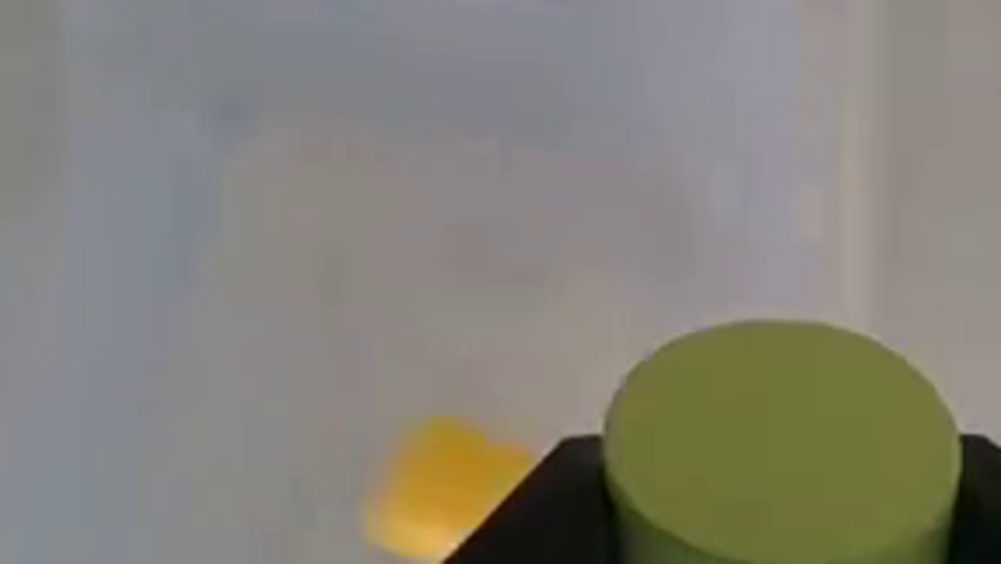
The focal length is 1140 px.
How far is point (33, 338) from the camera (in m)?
0.262
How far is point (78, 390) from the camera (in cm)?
25.9
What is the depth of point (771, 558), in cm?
8.6
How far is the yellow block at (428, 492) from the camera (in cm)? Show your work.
True size ≈ 3.1 cm
Endpoints: (378, 543), (487, 434)
Size in the image = sqrt((487 - 378)^2 + (543 - 434)^2) = 154 px
Depth = focal length * true size / size in the image = 1140 * 3.1 / 154 = 22.9 cm
